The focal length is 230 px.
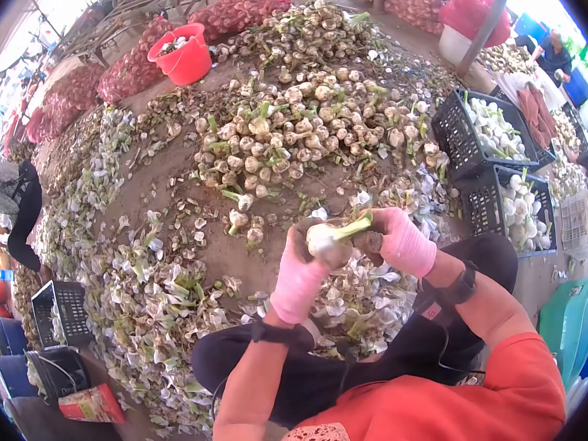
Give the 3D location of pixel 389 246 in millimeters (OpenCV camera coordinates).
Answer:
(114, 32, 254)

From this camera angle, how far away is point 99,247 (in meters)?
0.733

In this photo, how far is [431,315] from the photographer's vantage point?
0.824 ft

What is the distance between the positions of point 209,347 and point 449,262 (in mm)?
361

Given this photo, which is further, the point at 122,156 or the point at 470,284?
the point at 122,156

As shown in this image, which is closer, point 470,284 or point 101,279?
point 470,284

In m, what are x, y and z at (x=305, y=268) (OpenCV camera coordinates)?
(0.013, 0.058, 0.266)

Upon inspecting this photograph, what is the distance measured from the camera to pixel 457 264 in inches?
9.12

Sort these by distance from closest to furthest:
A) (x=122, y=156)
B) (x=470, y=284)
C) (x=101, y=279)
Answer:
(x=470, y=284), (x=101, y=279), (x=122, y=156)

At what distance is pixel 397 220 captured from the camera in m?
0.261

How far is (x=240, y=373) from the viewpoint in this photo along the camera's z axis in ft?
0.795

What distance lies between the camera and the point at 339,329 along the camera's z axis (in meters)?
0.602

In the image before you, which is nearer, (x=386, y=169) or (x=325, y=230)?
(x=325, y=230)

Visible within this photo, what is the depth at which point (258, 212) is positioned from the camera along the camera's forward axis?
0.744 meters

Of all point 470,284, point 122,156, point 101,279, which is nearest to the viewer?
point 470,284

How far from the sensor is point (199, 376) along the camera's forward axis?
0.269 metres

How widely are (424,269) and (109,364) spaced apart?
3.509ft

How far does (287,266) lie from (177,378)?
633 mm

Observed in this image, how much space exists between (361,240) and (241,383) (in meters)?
0.248

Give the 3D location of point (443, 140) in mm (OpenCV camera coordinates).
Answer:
(611, -320, 733)

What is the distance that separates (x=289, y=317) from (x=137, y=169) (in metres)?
0.956

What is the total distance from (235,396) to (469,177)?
928mm

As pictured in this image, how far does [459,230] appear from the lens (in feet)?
2.208
